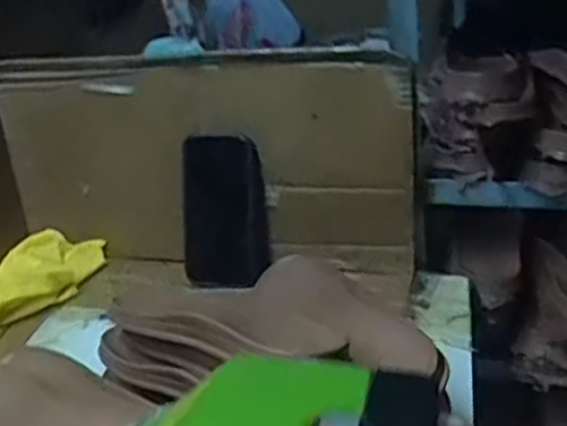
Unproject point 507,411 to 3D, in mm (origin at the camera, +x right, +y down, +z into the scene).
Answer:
(273, 242, 862)

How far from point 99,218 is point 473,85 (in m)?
0.486

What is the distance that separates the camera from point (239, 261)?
80.0 centimetres

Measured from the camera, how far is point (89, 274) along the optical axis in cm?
86.6

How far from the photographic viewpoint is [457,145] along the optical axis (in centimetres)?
75.6

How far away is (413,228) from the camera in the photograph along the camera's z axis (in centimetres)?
78.9

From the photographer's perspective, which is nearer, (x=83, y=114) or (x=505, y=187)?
(x=505, y=187)

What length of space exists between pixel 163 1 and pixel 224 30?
0.279 meters

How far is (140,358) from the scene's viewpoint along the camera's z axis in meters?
0.587

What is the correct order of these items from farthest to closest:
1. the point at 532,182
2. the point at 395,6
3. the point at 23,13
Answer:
1. the point at 23,13
2. the point at 395,6
3. the point at 532,182

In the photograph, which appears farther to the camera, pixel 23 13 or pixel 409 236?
pixel 23 13

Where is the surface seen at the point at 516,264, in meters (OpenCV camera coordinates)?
(0.279, 0.062, 0.847)

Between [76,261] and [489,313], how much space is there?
19.27 inches

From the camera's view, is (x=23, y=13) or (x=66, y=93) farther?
(x=23, y=13)

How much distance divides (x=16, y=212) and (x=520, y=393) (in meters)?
0.661

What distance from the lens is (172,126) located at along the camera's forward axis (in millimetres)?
872

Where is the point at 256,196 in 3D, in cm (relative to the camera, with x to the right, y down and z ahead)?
(-3.0, -1.8, 79.5)

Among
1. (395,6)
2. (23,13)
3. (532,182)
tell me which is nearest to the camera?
(532,182)

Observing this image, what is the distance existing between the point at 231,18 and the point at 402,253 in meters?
1.117

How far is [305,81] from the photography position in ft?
2.387

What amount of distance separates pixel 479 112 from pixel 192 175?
311mm

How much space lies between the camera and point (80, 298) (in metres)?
0.812

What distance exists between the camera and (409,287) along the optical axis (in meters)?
0.775
